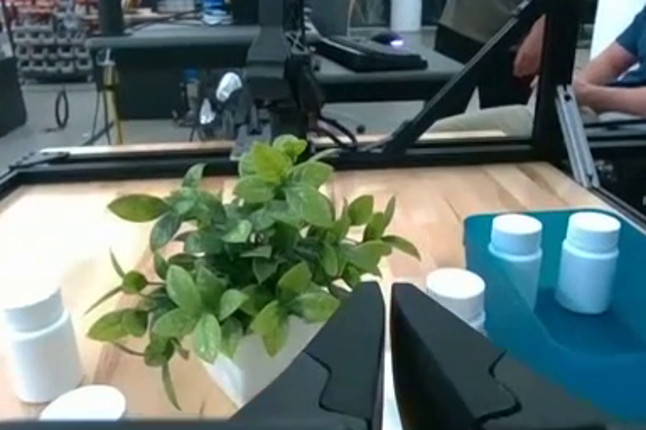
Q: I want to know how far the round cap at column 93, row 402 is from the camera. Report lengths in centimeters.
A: 23.3 centimeters
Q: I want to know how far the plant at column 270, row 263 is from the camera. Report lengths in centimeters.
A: 27.7 centimeters
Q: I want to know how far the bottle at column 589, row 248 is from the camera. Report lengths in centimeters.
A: 41.3 centimeters
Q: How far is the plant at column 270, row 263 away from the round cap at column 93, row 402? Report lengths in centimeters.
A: 10.0 centimeters
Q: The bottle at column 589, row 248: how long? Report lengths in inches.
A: 3.1 inches
